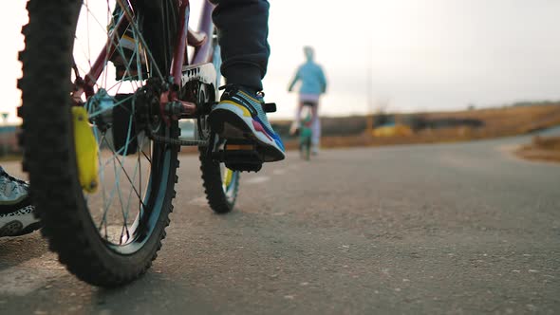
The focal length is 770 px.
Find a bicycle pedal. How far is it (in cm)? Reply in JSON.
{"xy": [240, 156], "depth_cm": 142.9}
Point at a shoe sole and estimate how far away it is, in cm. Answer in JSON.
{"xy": [243, 130], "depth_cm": 139.2}
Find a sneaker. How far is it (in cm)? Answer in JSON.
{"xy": [246, 121], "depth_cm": 138.8}
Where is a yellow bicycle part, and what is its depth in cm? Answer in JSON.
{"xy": [85, 150], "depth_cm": 105.8}
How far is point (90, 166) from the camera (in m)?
1.064
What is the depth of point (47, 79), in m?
1.026
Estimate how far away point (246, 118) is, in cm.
139.3
